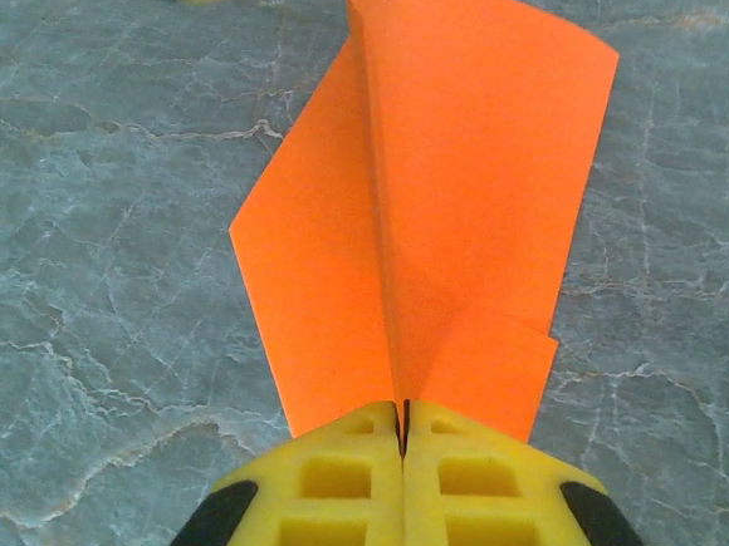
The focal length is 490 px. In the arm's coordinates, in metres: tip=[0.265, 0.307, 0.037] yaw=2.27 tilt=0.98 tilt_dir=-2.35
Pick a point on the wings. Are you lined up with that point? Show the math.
Wings: pixel (465, 183)
Where the gripper would land if it went straight down: (422, 444)
Error right in the image ≈ 0.015 m
Error up in the image ≈ 0.069 m
Image right, in the arm's axes = (cos(yaw), sin(yaw)) = (cos(2.27), sin(2.27)) = (-0.644, 0.765)
Image up, in the arm's axes = (-sin(yaw), cos(yaw)) = (-0.765, -0.644)
Move = error right × image right + error up × image up = 0.015 × (-0.644, 0.765) + 0.069 × (-0.765, -0.644) = (-0.062, -0.033) m
Goal = tip + move = (0.265, 0.307) + (-0.062, -0.033) = (0.203, 0.274) m
Length of the move = √((-0.062)² + (-0.033)²) = 0.070 m
Lined up (within 0.02 m)? 0.070 ≥ 0.02, so no
